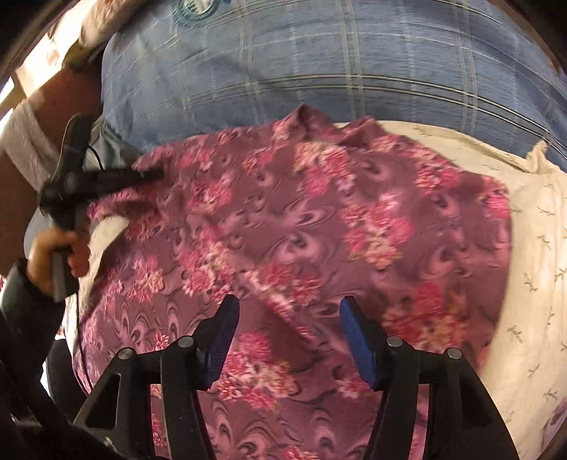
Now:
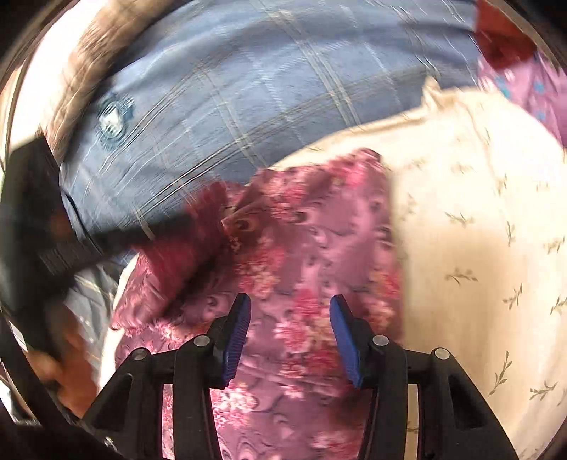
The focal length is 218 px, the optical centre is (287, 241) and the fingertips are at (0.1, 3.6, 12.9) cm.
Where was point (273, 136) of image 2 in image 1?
[388, 93]
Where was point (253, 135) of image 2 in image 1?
[367, 80]
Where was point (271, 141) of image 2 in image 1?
[383, 96]
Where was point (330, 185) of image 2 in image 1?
[476, 193]
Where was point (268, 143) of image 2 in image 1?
[379, 96]
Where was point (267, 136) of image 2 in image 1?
[382, 89]
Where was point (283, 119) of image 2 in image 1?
[408, 83]
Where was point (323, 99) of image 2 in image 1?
[454, 93]
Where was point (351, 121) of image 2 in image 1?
[466, 127]
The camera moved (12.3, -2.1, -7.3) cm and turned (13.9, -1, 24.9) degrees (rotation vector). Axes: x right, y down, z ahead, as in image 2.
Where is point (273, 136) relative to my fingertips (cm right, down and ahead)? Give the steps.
Same point in image 1: (388, 93)
Lens distortion: too large to triangulate
Depth by eye ~ 29.9 cm
Right of the camera ~ -2.1 cm
Down from the camera ~ -15.7 cm
Offset = (right, down, depth) - fingertips = (-2.1, -15.7, 29.9) - (0.1, 3.6, 12.9) = (-2.2, -19.3, 17.0) cm
Would the fingertips close on that exact spot? no
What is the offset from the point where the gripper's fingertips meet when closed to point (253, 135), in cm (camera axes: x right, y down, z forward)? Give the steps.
Same point in image 1: (367, 80)
Lens distortion: too large to triangulate
Depth by eye ~ 30.3 cm
Right of the camera ~ -5.3 cm
Down from the camera ~ -16.2 cm
Offset = (right, down, depth) - fingertips = (-5.3, -16.2, 30.3) - (0.1, 3.6, 12.9) = (-5.4, -19.8, 17.4) cm
Would the fingertips close on that exact spot? no
